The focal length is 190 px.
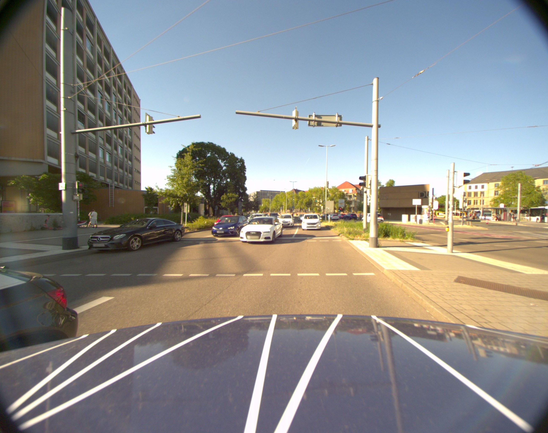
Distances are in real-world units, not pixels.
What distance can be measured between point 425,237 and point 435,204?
2222 centimetres

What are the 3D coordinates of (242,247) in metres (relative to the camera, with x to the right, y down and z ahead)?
(-1.66, 1.44, 9.75)

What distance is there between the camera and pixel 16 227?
13.4 metres

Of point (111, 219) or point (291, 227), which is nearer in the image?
point (291, 227)

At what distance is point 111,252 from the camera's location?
351 inches

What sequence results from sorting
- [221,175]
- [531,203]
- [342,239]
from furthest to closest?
[531,203] → [221,175] → [342,239]

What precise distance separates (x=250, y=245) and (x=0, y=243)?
43.2 ft

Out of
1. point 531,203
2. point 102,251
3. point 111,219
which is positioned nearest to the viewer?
point 102,251

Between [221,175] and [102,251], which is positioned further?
[221,175]

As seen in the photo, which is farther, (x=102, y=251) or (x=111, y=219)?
(x=111, y=219)

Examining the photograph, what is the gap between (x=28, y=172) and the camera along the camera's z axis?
2332 cm

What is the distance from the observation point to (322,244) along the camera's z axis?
33.9ft

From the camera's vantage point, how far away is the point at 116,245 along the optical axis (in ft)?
26.2

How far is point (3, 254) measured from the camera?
811 centimetres

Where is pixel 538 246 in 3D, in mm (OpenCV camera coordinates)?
(13509, 1434, 9880)

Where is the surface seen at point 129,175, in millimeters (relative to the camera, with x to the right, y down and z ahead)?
(-40603, -12120, 53727)

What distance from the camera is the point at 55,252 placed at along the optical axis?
8.82 metres

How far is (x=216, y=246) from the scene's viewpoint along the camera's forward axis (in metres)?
10.1

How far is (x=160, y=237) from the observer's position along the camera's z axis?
33.2 feet

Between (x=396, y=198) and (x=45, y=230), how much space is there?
52.9 m

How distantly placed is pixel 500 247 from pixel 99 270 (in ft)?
56.0

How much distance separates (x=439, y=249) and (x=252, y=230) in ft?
29.7

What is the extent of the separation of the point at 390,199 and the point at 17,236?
173 ft
